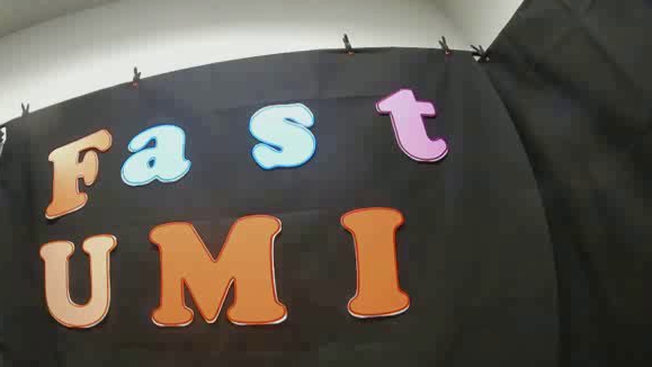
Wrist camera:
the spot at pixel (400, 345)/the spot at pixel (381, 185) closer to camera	spot at pixel (400, 345)
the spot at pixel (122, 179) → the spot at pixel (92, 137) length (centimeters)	23
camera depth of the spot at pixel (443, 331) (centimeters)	81
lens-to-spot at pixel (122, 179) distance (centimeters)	94
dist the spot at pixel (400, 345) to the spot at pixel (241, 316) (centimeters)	39
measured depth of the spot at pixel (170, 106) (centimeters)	107
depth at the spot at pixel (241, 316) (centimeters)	79
